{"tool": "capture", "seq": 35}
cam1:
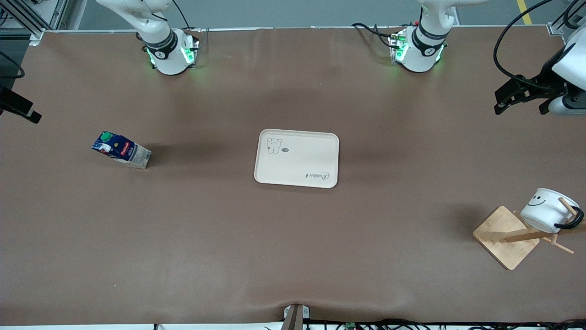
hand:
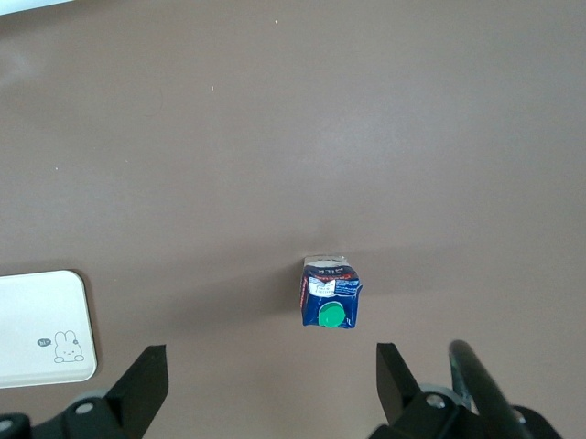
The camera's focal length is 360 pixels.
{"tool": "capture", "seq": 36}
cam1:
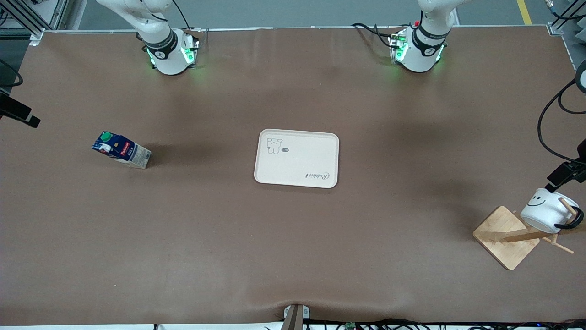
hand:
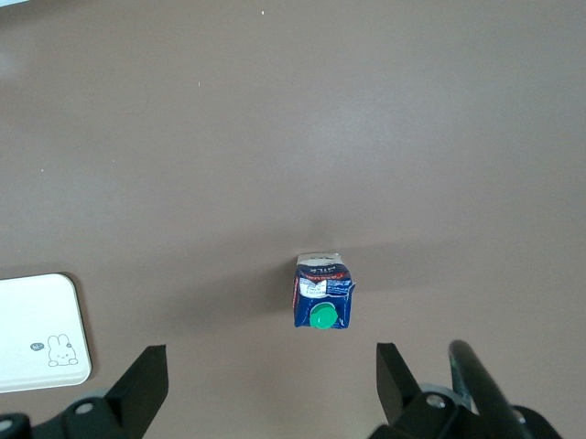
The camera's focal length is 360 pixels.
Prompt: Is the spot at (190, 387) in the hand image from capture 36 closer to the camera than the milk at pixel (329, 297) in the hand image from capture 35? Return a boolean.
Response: False

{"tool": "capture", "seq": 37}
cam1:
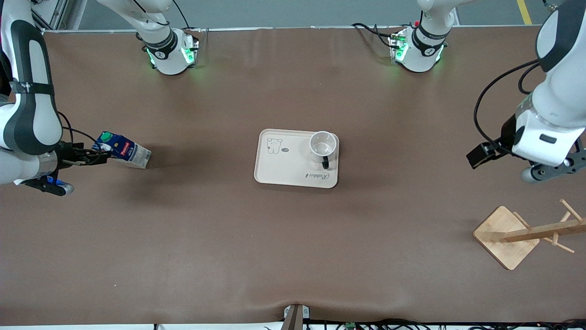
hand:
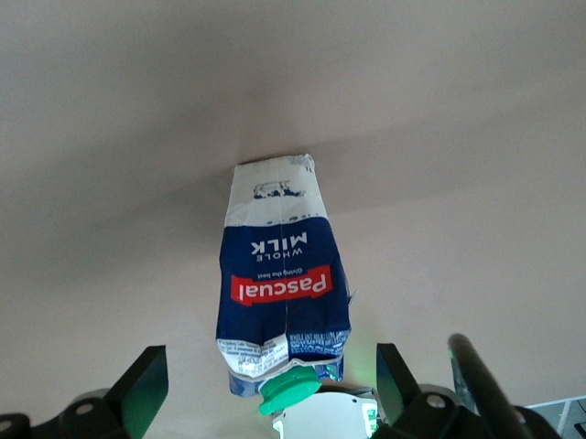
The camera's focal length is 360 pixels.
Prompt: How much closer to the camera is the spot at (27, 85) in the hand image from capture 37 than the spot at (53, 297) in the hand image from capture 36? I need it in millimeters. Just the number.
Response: 381

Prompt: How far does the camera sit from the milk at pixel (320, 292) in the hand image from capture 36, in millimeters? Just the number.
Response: 427

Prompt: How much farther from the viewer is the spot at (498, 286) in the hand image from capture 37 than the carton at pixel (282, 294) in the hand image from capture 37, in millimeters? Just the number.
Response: 273

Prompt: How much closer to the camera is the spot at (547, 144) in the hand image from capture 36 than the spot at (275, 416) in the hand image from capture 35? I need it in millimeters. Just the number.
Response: 95

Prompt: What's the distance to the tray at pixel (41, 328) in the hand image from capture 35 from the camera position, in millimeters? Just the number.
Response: 677

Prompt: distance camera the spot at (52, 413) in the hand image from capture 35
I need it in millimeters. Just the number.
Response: 702

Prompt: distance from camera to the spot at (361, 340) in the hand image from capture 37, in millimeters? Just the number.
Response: 515

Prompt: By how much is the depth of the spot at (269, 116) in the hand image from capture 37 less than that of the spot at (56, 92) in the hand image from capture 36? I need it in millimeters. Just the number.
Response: 311

